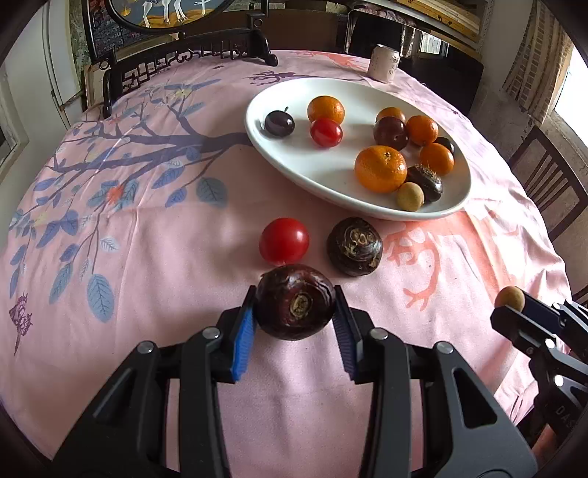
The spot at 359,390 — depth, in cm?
~10.8 cm
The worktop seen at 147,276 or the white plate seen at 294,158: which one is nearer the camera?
the worktop
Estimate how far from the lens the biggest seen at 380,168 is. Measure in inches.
~6.4 in
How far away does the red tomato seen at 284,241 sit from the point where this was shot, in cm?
~13.3 cm
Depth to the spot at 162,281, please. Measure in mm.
~134 mm
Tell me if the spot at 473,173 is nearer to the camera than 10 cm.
no
